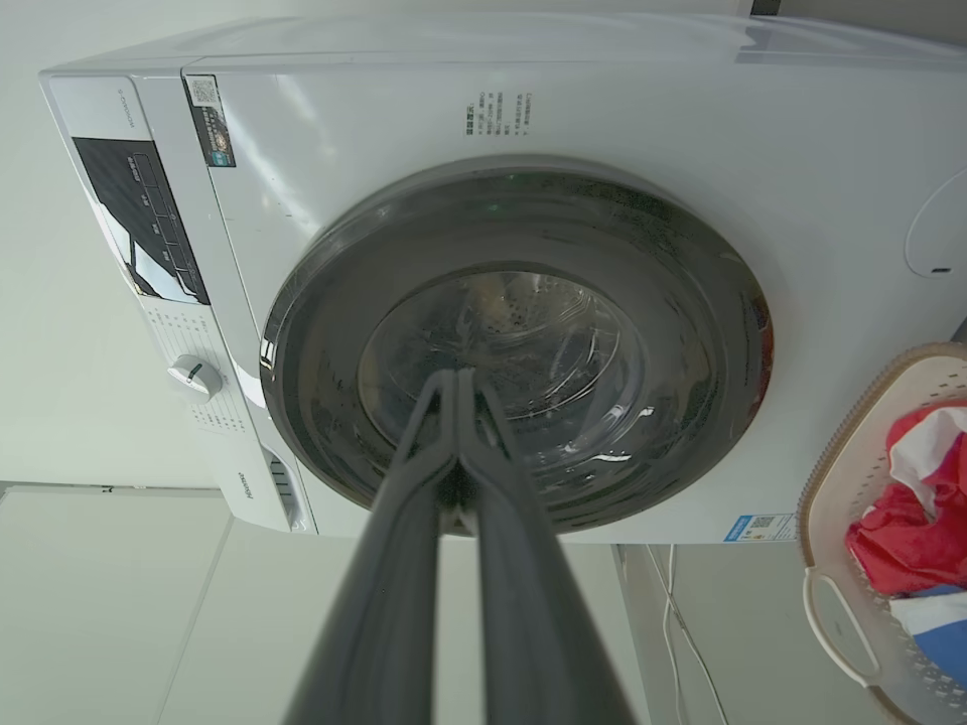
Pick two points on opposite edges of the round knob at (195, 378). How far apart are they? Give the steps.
True size: about 5.3 cm
Opposite edges: (175, 361), (213, 395)
Apparent size = sqrt((213 - 175)^2 + (395 - 361)^2) = 51 px
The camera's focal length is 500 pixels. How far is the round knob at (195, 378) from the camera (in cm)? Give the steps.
Distance = focal length * true size / apparent size = 500 * 5.3 / 51 = 52.0 cm
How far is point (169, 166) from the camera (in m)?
0.397
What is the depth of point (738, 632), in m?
0.923
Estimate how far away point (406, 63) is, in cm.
34.2
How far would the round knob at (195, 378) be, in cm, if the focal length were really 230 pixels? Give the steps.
Distance = focal length * true size / apparent size = 230 * 5.3 / 51 = 23.9 cm
